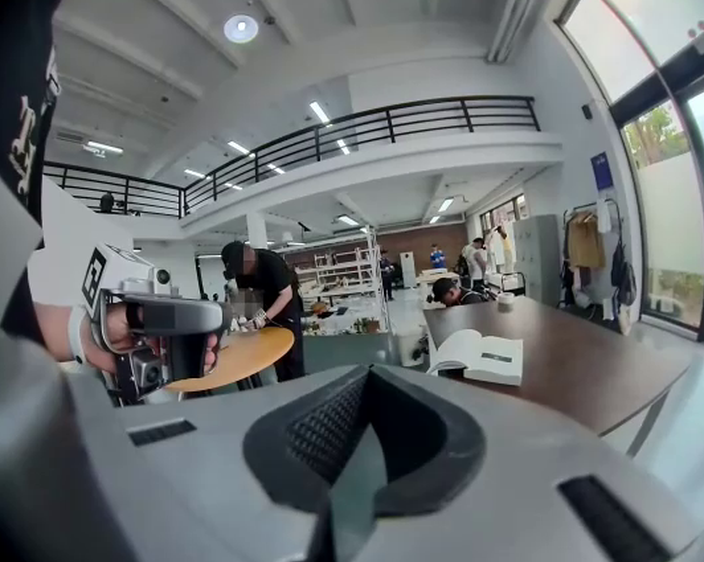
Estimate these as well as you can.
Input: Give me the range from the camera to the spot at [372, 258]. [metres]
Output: about 3.012 m
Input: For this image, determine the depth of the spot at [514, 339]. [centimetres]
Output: about 71.0 cm
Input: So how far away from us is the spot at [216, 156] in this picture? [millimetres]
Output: about 5892 mm
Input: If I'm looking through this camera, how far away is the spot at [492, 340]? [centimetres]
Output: about 68.9 cm
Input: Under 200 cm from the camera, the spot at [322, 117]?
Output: nope
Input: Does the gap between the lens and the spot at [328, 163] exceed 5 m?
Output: nope
